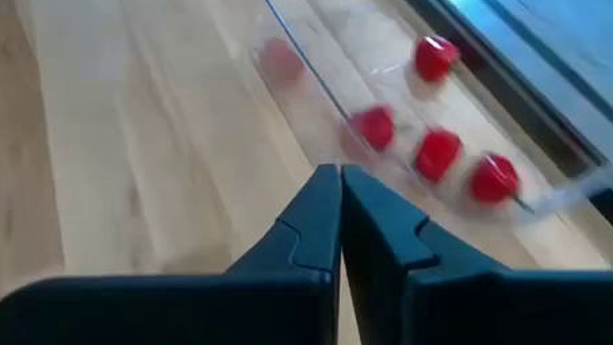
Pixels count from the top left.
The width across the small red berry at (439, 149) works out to 2.3 cm.
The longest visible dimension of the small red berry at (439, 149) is 3.5 cm.
